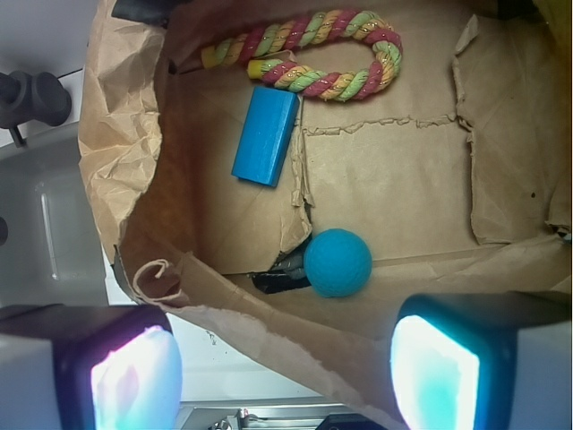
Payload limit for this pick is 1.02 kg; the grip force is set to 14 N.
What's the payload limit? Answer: The payload limit is 1.02 kg.
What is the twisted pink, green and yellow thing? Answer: A colourful twisted rope
Report the depth value at the point at (532,113). Tell me briefly. Answer: About 18.0cm.
Please report the distance between the lens and the blue block at (266,134). Answer in a sentence. Answer: The blue block at (266,134) sits about 19.3cm away.
What's the distance from my viewpoint to the blue ball at (337,262)? Tell me briefly. Answer: 17.0cm, roughly.
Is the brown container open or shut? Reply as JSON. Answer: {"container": "open"}
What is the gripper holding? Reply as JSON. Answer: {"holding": null}
